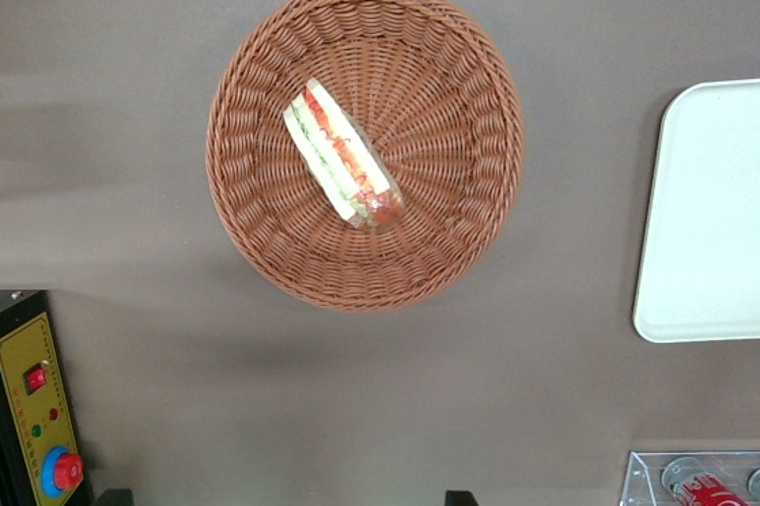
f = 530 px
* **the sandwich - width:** 52 mm
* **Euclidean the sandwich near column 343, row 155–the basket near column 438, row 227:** 150 mm
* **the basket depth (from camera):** 545 mm
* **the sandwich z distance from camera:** 442 mm
